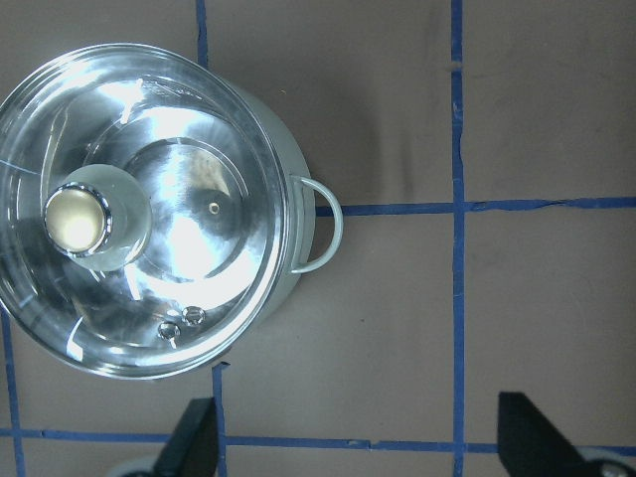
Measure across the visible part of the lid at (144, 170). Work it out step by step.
Physical span ≈ 24.0 cm
Edges: (144, 46), (144, 377)
Span in the image = 377 - 46 = 331 px
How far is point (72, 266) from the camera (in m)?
0.399
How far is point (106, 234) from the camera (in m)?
0.276
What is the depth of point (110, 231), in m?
0.278
